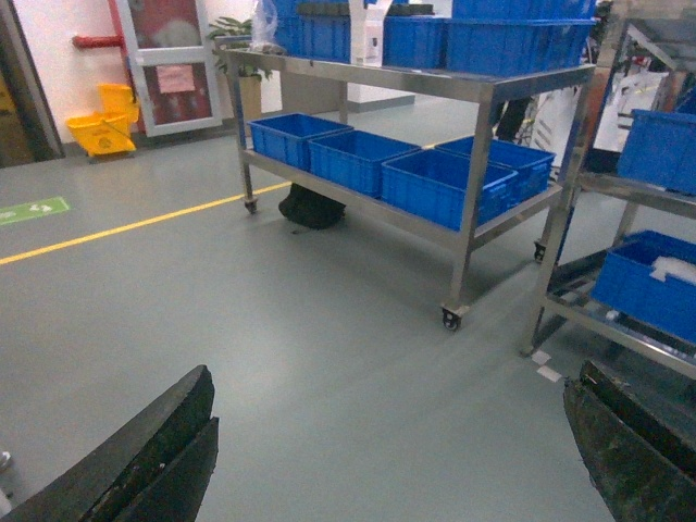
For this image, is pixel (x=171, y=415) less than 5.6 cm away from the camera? no
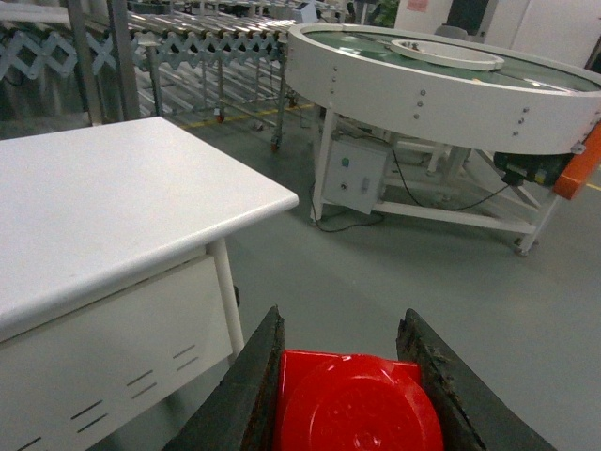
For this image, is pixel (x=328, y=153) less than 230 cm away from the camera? yes
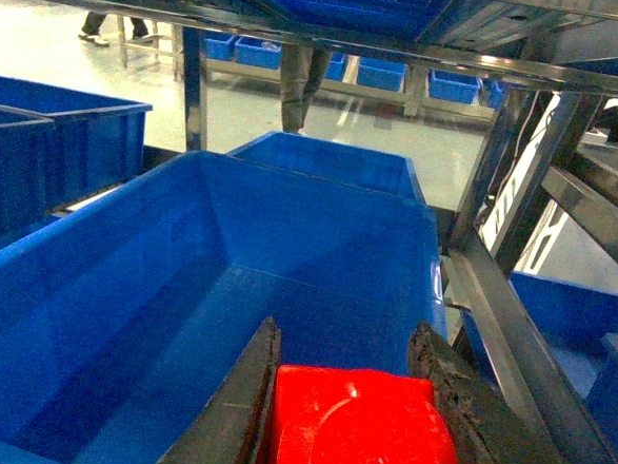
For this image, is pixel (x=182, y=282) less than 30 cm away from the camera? no
